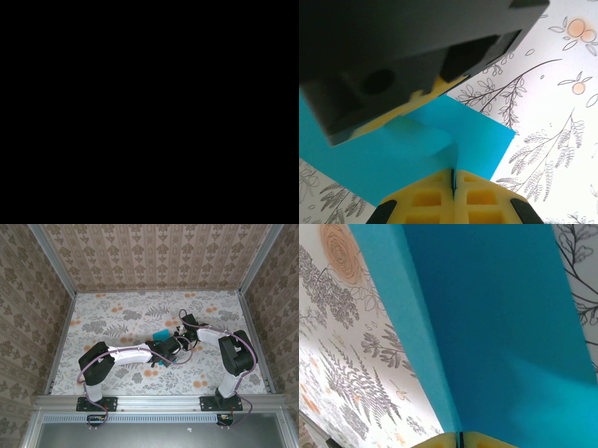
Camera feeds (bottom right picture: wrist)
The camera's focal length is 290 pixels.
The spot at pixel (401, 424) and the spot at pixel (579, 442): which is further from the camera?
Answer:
The spot at pixel (401, 424)
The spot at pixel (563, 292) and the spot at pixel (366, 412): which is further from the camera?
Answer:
The spot at pixel (366, 412)
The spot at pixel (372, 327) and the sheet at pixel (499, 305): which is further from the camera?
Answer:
The spot at pixel (372, 327)
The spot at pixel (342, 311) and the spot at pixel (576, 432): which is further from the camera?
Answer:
The spot at pixel (342, 311)
